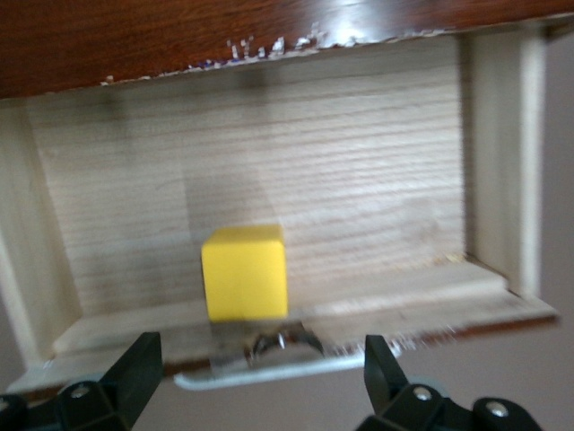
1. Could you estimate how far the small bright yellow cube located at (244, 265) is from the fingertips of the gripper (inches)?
2.1 inches
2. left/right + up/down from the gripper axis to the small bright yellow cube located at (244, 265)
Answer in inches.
left by 0.6 inches / up by 1.0 inches
